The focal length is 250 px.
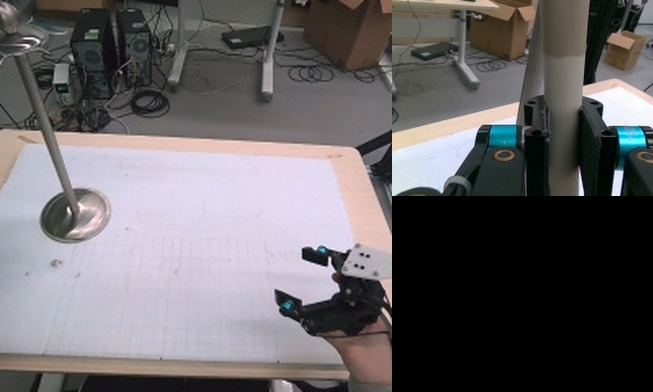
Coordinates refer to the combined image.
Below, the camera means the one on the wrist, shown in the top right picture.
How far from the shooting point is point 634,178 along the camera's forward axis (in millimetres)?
63

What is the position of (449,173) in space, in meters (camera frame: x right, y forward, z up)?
(-0.121, 0.408, -0.126)

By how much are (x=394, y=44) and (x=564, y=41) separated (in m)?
2.71

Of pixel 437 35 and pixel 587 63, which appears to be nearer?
pixel 587 63

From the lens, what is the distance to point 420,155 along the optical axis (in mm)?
434

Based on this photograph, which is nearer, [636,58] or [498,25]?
[498,25]

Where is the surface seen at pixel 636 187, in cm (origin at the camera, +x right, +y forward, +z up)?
(3.0, 6.2, -2.3)

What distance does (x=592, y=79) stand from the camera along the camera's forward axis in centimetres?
172.3

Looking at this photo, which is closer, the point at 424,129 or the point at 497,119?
the point at 424,129

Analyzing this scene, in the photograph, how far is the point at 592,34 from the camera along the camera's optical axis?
1.64m

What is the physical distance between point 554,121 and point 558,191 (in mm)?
31

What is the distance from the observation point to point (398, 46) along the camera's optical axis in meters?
2.44

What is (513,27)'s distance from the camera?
242.9cm

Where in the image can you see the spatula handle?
(564,55)

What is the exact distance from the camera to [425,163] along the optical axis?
16.53 inches

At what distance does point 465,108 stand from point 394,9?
885 mm

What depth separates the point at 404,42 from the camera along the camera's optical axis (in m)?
2.46

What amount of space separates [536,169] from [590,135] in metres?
0.02
